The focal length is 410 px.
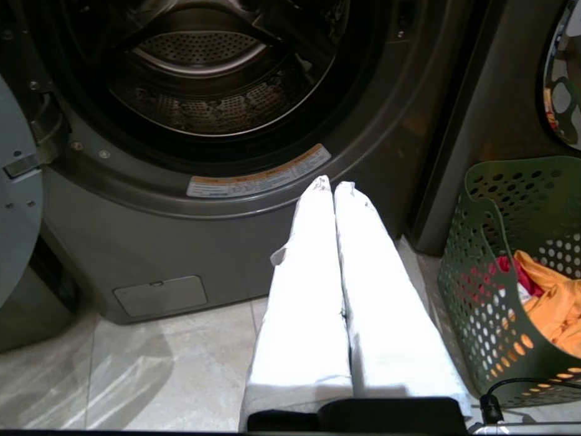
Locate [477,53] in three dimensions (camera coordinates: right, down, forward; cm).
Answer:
(28.8, -25.3, 62.0)

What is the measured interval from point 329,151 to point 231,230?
21.9 cm

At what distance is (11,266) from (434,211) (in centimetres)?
75.3

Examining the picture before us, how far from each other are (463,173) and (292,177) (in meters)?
0.342

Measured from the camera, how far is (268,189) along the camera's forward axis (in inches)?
27.61

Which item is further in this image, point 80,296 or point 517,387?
point 80,296

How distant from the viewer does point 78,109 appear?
52.4 centimetres

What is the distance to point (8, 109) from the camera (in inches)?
16.53

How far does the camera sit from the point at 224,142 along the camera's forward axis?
2.296 feet

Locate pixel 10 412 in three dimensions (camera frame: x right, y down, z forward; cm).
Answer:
(-53.3, 36.9, 75.9)

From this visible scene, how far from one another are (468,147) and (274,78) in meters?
0.521

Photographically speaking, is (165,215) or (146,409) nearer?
(165,215)

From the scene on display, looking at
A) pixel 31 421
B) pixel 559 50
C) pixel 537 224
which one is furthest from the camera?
pixel 537 224

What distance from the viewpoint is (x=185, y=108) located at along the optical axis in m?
0.950

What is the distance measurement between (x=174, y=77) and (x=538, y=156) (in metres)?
0.846

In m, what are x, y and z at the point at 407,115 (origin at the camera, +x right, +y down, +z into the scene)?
(0.186, -0.164, 0.647)

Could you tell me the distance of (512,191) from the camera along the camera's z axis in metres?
0.797

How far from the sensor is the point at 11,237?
1.592 ft

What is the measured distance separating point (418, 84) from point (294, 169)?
23.7 cm

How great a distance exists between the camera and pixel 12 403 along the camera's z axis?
30.30 inches

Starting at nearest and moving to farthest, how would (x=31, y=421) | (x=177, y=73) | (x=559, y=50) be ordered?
(x=559, y=50), (x=31, y=421), (x=177, y=73)

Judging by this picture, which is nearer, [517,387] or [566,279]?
[517,387]

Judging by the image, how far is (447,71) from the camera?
2.043ft
